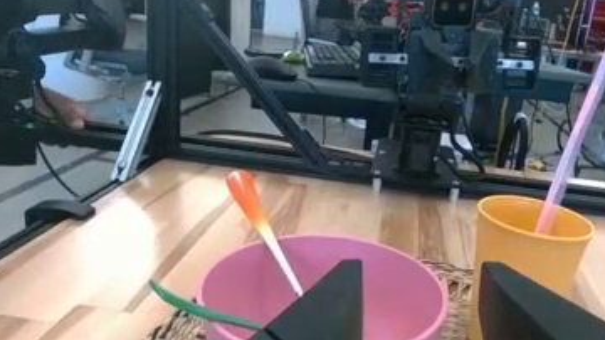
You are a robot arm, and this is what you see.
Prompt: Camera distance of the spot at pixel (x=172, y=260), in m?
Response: 0.514 metres

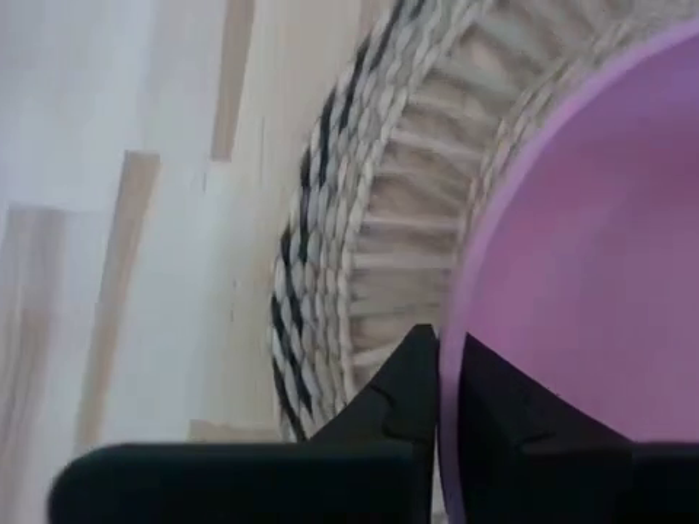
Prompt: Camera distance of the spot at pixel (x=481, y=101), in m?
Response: 0.176 metres

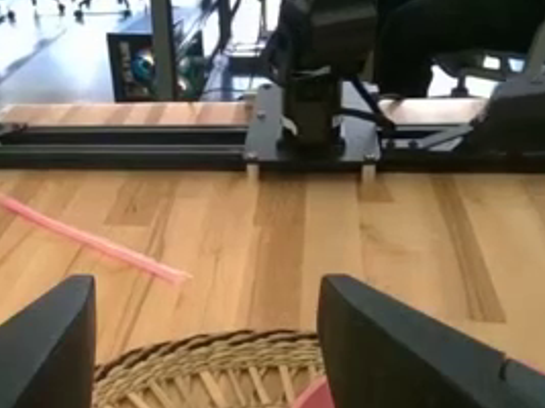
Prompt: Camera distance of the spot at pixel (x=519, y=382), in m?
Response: 0.075 metres

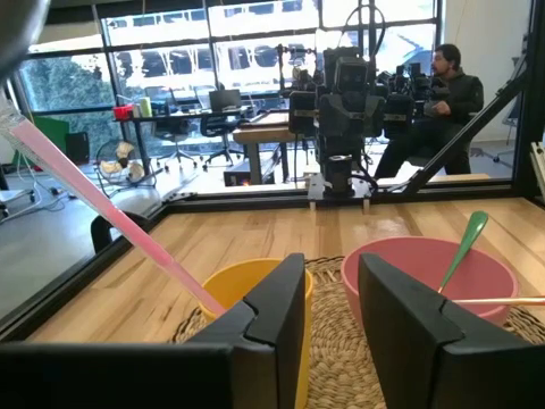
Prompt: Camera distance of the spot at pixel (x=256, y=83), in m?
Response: 4.469 metres

